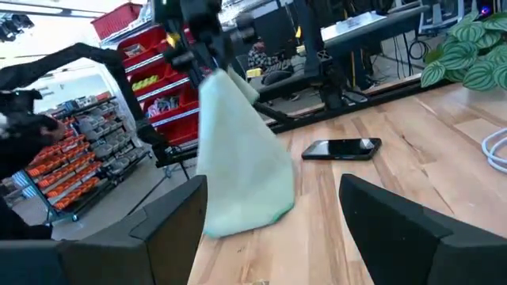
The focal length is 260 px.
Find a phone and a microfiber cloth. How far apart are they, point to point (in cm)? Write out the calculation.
Phone: at (358, 149), depth ≈ 49.5 cm
Microfiber cloth: at (243, 157), depth ≈ 39.8 cm
Gap in the image plane ≈ 21.9 cm
Depth gap = 49.5 - 39.8 = 9.7 cm
Straight-line distance = √(gap in the image plane² + depth gap²) = √(21.9² + 9.7²) = 24.0 cm
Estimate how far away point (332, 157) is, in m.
0.509
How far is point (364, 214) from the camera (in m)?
0.086
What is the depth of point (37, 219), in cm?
295.2
